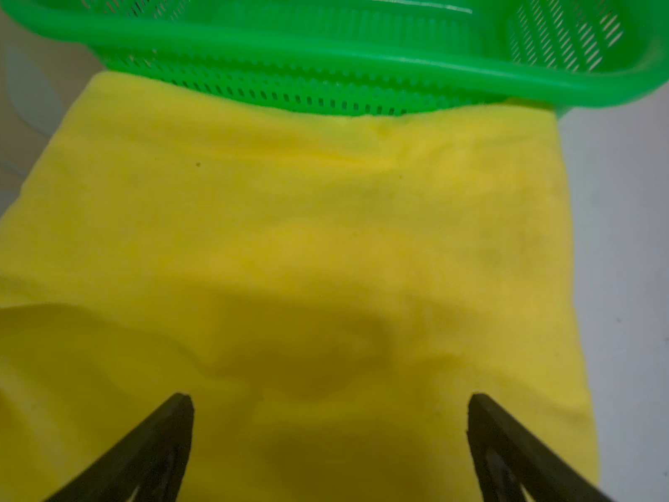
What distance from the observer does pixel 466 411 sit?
0.127 meters

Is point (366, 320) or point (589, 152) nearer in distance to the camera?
point (366, 320)

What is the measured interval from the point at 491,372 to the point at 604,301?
11.7 centimetres

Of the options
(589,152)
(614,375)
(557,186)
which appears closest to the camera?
(557,186)

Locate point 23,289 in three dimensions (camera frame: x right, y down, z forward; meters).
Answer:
(-0.157, 0.018, 0.139)

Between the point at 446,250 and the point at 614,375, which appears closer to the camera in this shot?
the point at 446,250

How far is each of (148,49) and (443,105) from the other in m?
0.156

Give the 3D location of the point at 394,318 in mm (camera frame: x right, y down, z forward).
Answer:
(29, 31, 138)

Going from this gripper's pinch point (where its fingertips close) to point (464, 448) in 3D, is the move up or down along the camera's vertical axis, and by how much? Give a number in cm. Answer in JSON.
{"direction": "down", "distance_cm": 3.0}

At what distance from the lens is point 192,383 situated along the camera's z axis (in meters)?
0.136

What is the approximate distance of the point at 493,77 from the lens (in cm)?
12.5

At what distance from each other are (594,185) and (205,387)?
0.298 m

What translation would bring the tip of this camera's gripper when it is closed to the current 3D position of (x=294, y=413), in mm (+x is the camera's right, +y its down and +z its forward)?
(-17, 21, 37)

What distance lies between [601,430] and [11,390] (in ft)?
0.963

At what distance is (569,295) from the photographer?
0.135 meters

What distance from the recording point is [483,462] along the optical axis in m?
0.086

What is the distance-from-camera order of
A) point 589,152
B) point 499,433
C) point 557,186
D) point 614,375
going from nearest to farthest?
1. point 499,433
2. point 557,186
3. point 614,375
4. point 589,152

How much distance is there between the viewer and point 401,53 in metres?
0.127

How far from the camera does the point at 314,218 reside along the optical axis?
0.493ft

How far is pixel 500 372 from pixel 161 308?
16.8cm

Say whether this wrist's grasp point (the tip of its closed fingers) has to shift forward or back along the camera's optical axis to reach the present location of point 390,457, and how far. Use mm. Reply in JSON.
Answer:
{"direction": "forward", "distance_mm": 31}

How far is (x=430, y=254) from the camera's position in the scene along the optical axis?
140 millimetres

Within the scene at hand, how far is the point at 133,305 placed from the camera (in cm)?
14.3

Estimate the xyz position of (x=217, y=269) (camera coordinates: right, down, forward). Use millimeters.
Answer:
(-62, 9, 146)

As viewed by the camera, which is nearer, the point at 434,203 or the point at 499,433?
the point at 499,433

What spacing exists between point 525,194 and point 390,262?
0.244ft

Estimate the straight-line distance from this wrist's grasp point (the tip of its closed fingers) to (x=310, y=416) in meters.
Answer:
0.043
